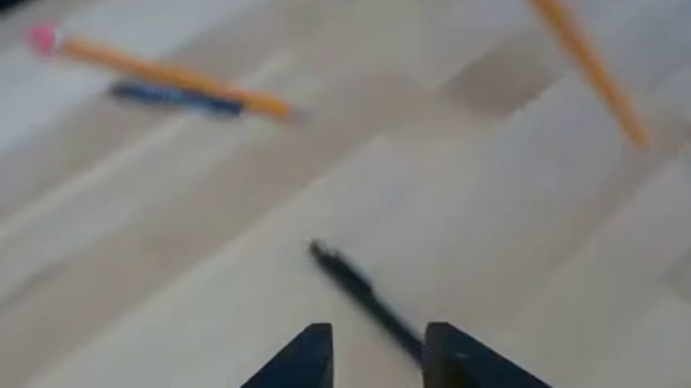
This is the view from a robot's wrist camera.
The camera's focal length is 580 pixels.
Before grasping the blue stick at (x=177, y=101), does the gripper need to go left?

Yes.

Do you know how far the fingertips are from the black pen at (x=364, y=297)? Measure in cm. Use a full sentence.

The Euclidean distance from the gripper fingertips to the black pen at (x=364, y=297) is 22.1 centimeters.

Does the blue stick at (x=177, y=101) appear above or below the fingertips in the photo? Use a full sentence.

In the photo, the blue stick at (x=177, y=101) is above the fingertips.

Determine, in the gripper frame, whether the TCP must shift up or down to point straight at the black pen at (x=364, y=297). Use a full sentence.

In gripper coordinates, pointing straight at the black pen at (x=364, y=297) requires the gripper to move down.

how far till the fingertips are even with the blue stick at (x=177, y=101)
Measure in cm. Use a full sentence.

Along the gripper's pointing direction, the blue stick at (x=177, y=101) lies ahead of the fingertips by 29.7 centimeters.

